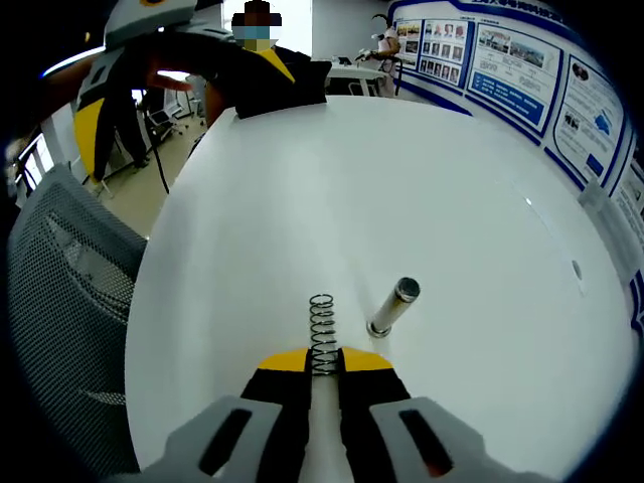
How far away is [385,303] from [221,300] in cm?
11.5

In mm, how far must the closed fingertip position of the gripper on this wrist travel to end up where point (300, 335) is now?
22

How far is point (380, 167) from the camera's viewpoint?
252 mm

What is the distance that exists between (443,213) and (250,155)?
26.6 cm

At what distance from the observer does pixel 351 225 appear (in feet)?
0.618

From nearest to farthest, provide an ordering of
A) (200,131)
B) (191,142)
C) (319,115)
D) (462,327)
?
(462,327)
(319,115)
(191,142)
(200,131)

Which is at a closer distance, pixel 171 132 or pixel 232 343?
pixel 232 343

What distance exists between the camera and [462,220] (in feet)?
0.649

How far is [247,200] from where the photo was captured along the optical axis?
0.687 feet

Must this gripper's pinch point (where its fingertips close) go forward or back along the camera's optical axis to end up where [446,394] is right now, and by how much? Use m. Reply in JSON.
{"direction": "back", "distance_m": 0.026}

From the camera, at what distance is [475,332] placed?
125mm

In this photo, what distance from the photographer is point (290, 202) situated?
206 mm

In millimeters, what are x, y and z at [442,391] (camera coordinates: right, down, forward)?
(77, 94, 101)

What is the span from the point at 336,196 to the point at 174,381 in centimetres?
22.0

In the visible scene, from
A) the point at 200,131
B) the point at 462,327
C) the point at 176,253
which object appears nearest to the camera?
the point at 462,327

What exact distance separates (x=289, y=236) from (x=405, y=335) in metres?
0.120

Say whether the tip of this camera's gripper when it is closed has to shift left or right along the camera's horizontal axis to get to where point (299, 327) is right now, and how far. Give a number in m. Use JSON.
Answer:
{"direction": "left", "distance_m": 0.021}

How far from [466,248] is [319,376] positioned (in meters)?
0.173

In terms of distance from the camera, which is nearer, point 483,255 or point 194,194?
point 483,255

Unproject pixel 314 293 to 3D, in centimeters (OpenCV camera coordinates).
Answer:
(-0.8, 3.1, 14.8)

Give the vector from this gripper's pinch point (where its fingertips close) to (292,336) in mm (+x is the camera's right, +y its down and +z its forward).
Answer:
(-26, -5, 3)

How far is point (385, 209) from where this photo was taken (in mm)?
202

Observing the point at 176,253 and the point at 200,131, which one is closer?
the point at 176,253

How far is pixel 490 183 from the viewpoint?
0.841 feet

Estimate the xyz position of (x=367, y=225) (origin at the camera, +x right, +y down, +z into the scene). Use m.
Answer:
(0.038, -0.021, 0.189)

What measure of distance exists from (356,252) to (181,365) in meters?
0.163

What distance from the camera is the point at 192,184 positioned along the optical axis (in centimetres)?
23.5
